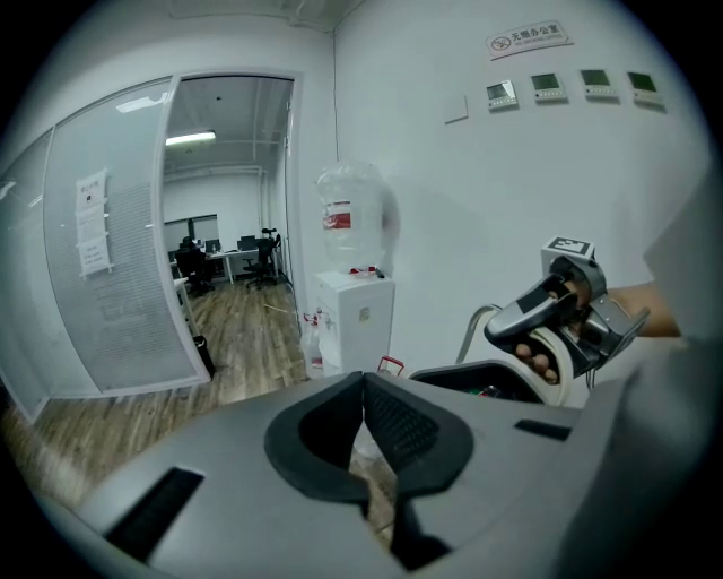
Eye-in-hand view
Of the two, point <272, 379> and point <477, 242>, the one nearest the camera is point <477, 242>.
A string stretched from point <314, 353> to point <272, 379> would measure 48.9 centimetres.
Point <217, 376> and point <477, 242> sit about 192.1 centimetres from each other.
From point <314, 191> to point <212, 255> it is 375.9 centimetres.
From the camera's viewpoint, the farther of point <212, 255> and point <314, 191> is point <212, 255>.
Subtracting the depth of point <400, 200> from that of point <217, 376> gives 47.1 centimetres.
